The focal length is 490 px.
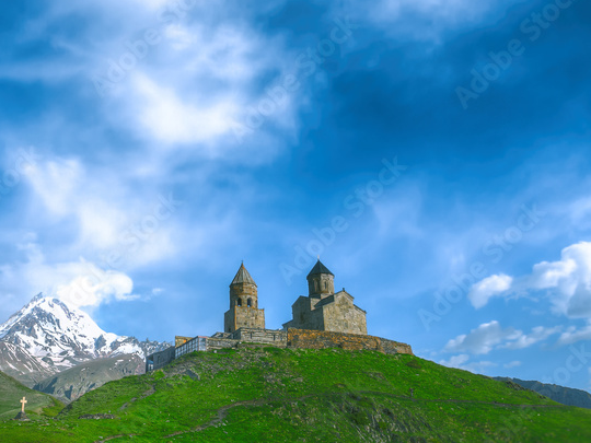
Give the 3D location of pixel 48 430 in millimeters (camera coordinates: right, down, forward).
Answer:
(-26308, 22887, 46729)

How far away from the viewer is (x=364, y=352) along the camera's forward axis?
80.5 m

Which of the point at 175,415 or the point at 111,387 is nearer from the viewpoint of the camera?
the point at 175,415

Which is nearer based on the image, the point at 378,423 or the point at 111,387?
the point at 378,423

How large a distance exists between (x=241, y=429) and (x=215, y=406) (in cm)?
786

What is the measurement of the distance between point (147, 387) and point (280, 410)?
69.1ft

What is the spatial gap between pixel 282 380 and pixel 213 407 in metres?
11.5

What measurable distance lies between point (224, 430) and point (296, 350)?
2775 centimetres

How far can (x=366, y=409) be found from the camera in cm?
5423

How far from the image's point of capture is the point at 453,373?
249 feet

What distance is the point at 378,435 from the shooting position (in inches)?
1965

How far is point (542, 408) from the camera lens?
57.9m

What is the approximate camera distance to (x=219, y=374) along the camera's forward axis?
67105mm

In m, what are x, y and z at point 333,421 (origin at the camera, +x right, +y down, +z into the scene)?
(3.70, 22.33, 52.17)

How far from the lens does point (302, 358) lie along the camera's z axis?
7327 cm

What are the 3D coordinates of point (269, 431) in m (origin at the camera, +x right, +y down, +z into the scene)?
(-2.96, 22.74, 49.66)

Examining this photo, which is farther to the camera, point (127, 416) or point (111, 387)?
point (111, 387)

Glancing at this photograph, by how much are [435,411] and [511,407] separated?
868cm

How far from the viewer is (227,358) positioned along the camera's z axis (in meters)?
71.4

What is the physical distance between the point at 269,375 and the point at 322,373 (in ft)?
25.1

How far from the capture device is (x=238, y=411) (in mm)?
55248
